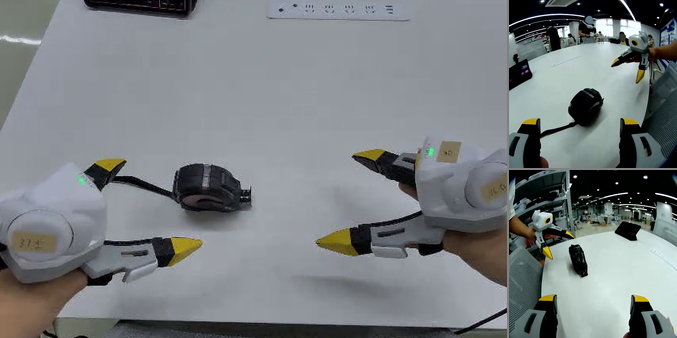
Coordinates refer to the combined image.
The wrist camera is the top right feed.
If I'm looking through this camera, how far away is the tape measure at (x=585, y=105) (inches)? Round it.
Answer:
5 inches
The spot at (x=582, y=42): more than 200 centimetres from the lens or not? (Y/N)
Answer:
N
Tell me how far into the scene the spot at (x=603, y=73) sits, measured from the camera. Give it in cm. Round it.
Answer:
39 centimetres
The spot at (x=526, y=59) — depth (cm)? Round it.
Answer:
33 centimetres
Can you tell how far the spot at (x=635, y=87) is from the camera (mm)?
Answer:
309 millimetres
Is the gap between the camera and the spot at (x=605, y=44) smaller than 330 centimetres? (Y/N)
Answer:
Y
